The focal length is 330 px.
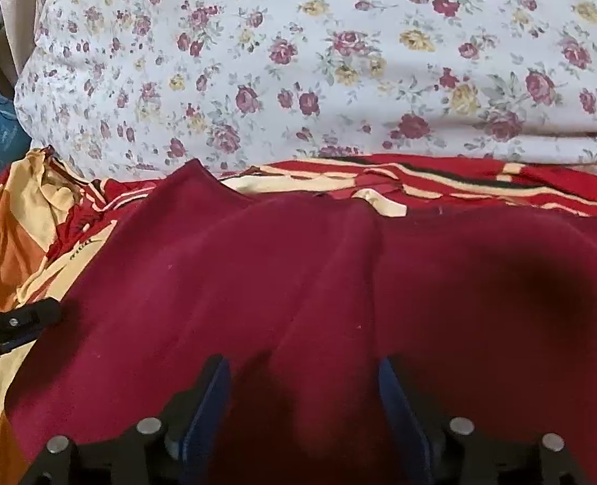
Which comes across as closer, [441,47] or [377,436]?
[377,436]

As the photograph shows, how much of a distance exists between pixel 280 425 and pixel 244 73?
30.3cm

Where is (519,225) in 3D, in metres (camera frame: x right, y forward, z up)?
(0.099, 0.123, 0.010)

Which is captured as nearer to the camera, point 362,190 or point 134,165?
point 362,190

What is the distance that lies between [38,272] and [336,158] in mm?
440

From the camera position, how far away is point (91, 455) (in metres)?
0.058

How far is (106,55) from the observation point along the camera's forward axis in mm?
392

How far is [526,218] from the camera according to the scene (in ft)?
0.403

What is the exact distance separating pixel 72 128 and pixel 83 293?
43.4 cm

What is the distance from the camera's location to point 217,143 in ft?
1.087

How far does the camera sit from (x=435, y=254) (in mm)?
140

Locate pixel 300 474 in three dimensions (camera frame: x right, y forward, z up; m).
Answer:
(0.001, 0.087, -0.075)

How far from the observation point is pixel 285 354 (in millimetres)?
123

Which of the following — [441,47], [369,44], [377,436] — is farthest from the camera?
[369,44]

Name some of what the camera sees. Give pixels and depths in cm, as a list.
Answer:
- maroon garment (369, 298): 13.3 cm
- floral sheet (369, 48): 23.2 cm

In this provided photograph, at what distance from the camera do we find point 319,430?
0.320ft

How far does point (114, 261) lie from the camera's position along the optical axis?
0.192m

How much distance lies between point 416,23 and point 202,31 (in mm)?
227
